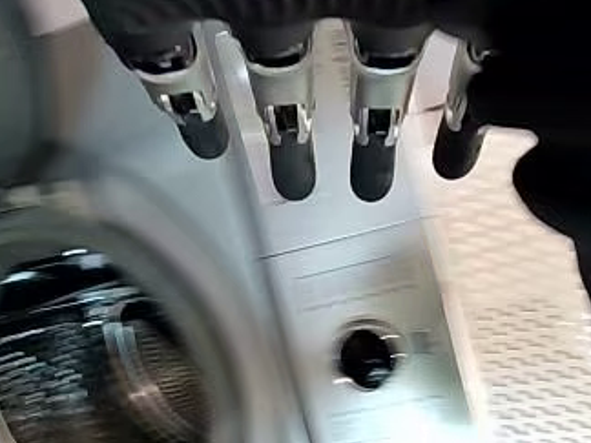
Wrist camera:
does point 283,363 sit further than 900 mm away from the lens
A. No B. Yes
A
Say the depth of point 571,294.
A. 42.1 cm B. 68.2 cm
A
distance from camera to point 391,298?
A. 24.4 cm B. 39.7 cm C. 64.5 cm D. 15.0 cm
B
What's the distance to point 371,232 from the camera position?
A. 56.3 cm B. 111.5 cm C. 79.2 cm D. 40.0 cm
D
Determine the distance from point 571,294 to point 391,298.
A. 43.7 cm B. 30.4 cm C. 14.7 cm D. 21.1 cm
C
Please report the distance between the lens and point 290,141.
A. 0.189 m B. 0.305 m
A
